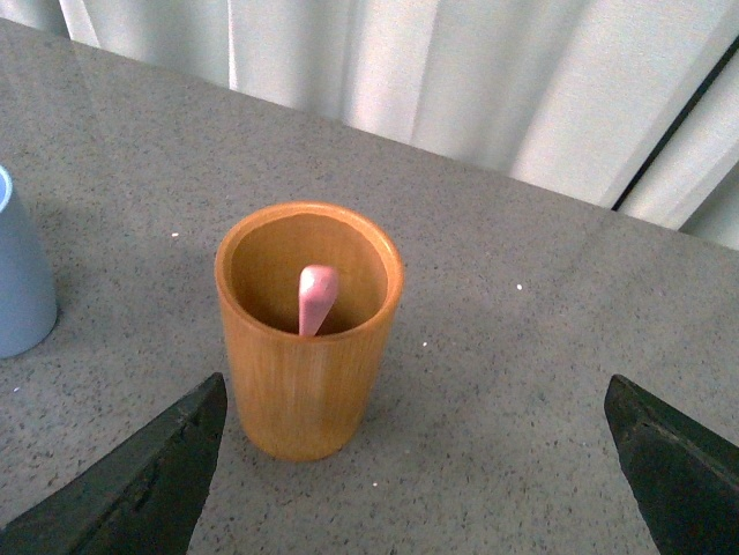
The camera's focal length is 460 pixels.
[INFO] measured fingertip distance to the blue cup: 26.1 cm
